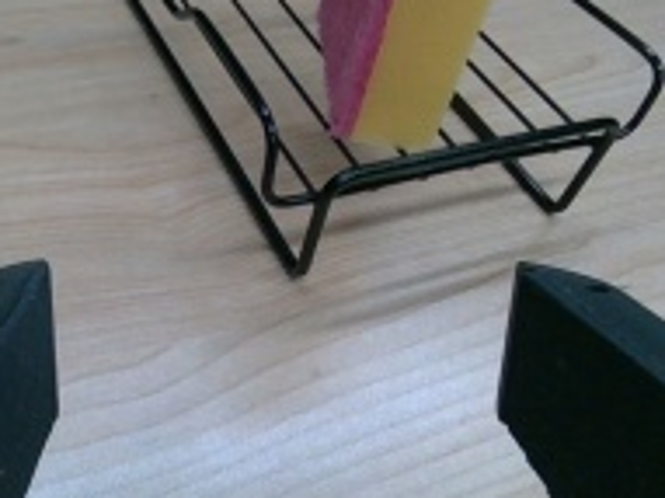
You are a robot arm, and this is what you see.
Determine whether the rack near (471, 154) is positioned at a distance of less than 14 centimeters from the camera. no
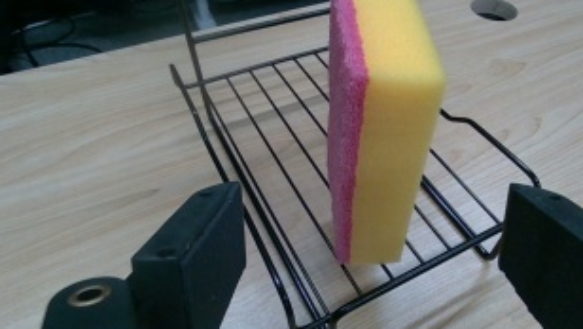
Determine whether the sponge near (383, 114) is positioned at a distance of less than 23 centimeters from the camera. yes
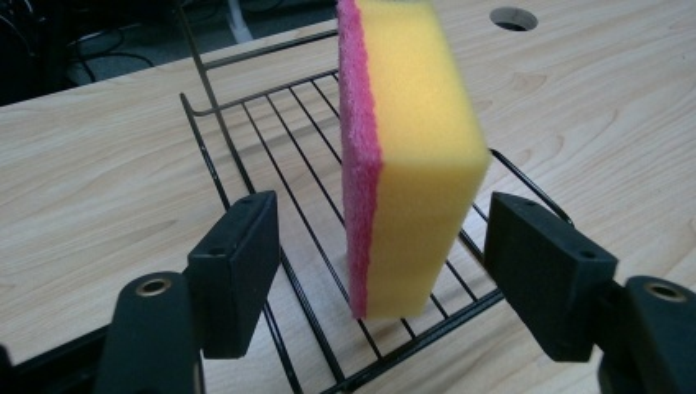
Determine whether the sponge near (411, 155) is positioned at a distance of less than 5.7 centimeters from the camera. no
